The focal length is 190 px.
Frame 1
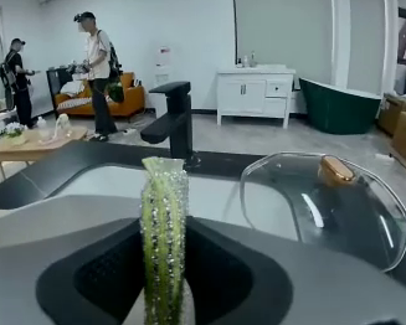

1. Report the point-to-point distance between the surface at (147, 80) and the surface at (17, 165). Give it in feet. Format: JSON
{"value_ft": 8.1}
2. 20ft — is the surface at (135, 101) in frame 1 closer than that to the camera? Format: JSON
{"value": true}
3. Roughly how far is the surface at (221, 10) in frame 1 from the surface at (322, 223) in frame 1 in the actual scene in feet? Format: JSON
{"value_ft": 10.3}
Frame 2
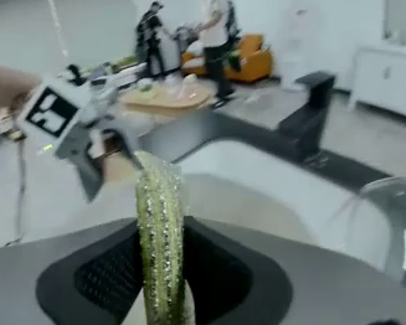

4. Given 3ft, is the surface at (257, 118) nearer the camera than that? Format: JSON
{"value": false}
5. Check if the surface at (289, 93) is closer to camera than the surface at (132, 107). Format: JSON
{"value": false}
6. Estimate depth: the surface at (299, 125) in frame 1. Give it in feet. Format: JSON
{"value_ft": 8.8}
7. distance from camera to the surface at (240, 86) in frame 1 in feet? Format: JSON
{"value_ft": 7.9}
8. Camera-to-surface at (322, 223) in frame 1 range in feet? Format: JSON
{"value_ft": 0.9}
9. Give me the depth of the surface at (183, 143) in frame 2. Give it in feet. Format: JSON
{"value_ft": 1.8}
